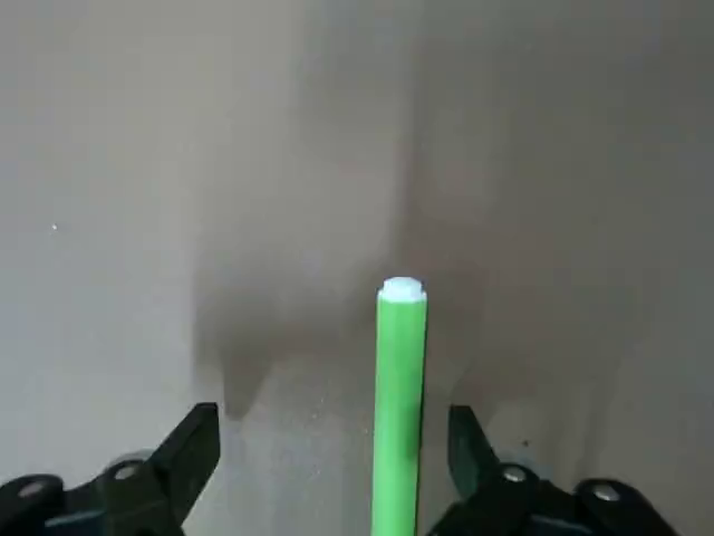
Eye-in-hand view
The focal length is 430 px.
Q: How much should the end effector move right or left, up or down, and forward or back to get to the green stick @ (x=399, y=403) (cm)? Just the number. Count right and down and forward as positive.
A: (2.2, -0.8, -0.9)
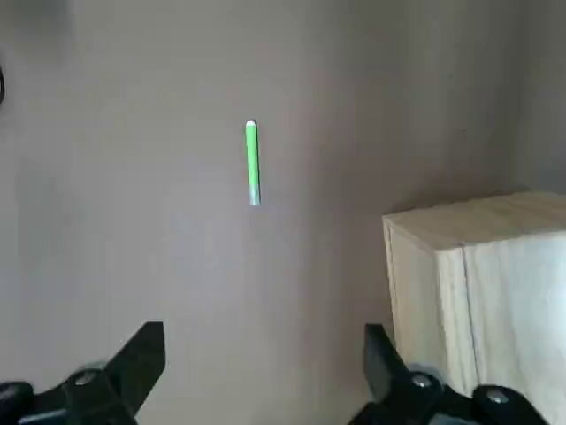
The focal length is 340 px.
Q: How much should the end effector move right or left, up or down, and forward or back to get to the green stick @ (x=252, y=163) (cm)? Just the number. Use signs: + is right and down and forward.
A: (-5.1, -8.6, 41.3)
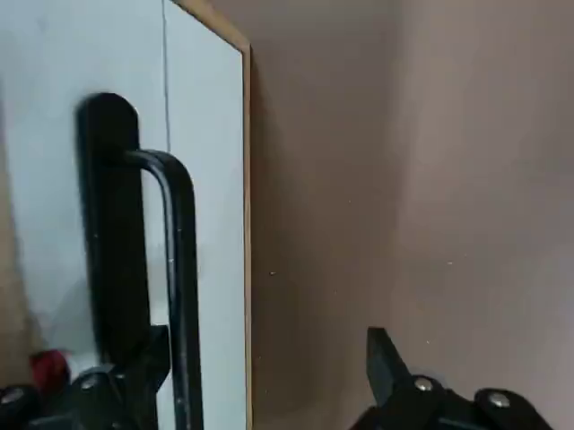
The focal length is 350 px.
Q: How much should the end effector move right or left, up or down, and forward or back to get to the handle @ (x=185, y=269) (cm)? Just the number. Use signs: + is right and down and forward.
A: (-2.7, -3.8, -3.2)
